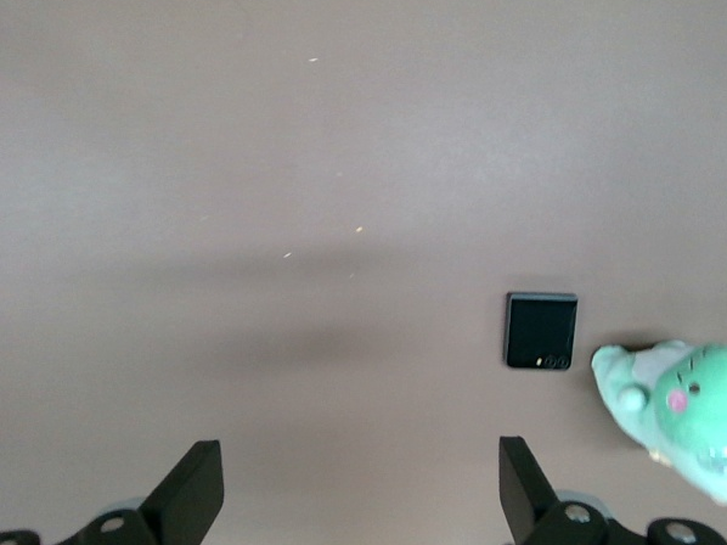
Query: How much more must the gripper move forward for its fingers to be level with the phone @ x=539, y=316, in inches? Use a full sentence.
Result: Ignoring sideways offset, the phone @ x=539, y=316 is ahead of the fingertips along the tool axis by 13.2in.
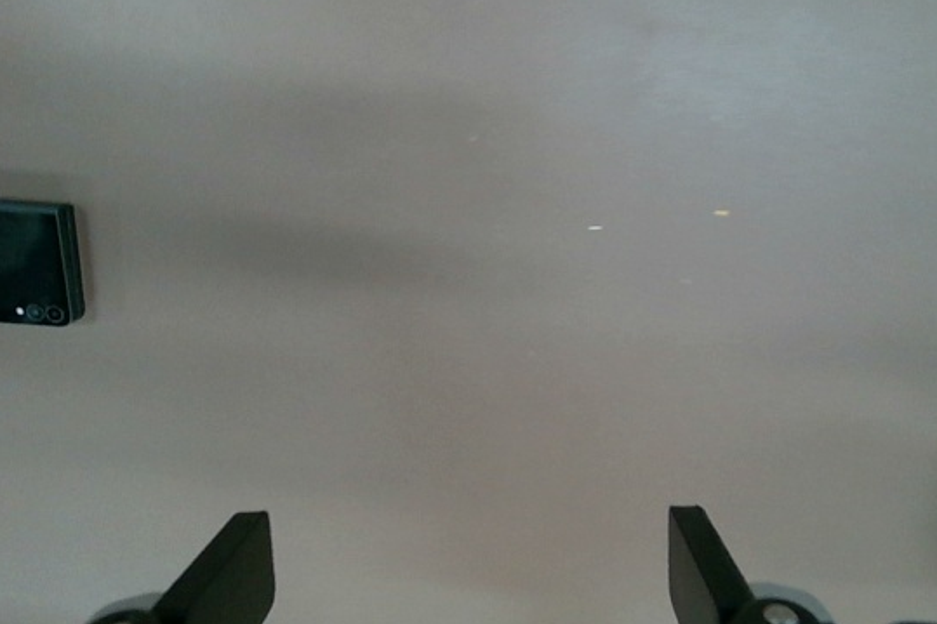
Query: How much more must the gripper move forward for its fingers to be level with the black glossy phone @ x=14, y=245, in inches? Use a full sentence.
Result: Ignoring sideways offset, the black glossy phone @ x=14, y=245 is ahead of the fingertips along the tool axis by 11.1in.
